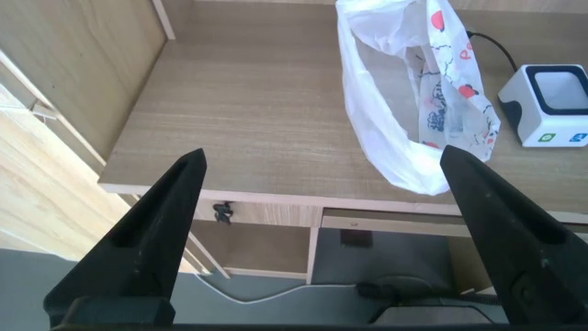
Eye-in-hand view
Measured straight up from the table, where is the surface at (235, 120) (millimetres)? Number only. 0
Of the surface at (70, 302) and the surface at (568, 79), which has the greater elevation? surface at (70, 302)
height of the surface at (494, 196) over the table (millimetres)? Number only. 271
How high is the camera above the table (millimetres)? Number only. 354
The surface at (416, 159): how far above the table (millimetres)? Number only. 81
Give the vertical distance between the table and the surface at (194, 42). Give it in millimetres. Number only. 0
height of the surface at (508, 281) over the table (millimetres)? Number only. 264
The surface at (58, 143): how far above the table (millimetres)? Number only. 39
